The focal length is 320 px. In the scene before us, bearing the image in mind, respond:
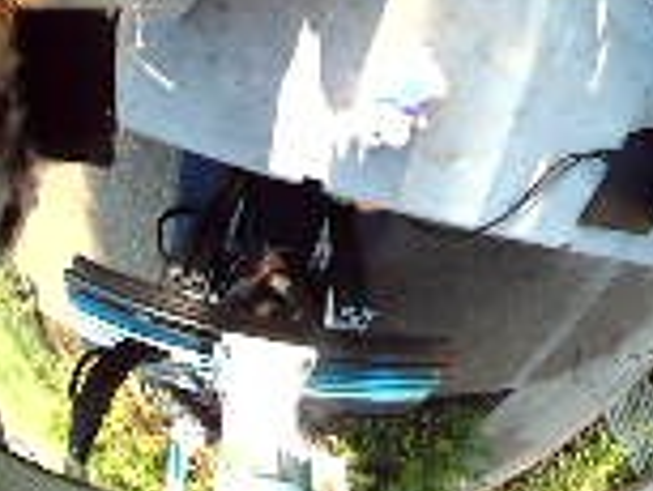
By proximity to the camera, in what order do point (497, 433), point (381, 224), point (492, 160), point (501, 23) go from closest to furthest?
point (501, 23) < point (492, 160) < point (381, 224) < point (497, 433)

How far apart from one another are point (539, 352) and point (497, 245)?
113.5cm

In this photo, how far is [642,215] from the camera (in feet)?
1.88

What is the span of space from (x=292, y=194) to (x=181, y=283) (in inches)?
13.49

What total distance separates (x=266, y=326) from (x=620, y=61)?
0.76 m

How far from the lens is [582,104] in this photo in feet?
1.36

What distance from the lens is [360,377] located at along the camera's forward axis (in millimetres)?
522

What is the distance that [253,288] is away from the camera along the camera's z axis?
654 mm

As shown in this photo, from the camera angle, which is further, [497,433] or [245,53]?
[497,433]

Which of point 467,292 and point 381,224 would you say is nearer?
point 381,224

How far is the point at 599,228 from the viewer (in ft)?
2.00

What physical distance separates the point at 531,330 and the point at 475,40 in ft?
6.02

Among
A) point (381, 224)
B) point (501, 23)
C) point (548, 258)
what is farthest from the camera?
point (548, 258)

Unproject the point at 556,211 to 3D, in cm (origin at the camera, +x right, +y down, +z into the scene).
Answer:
(47.9, -4.7, 56.8)

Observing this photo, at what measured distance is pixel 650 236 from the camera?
0.65 m

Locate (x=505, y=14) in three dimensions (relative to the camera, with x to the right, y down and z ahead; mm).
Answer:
(247, -331, 335)

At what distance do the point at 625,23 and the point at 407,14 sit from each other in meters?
0.44

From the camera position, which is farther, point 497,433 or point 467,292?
point 497,433

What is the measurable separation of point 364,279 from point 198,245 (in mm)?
256

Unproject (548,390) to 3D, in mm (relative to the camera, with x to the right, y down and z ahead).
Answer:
(1706, 1365, 2281)

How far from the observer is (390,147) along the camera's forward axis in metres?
0.48

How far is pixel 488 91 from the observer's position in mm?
413

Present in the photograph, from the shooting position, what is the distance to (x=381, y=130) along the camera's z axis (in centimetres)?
40.1
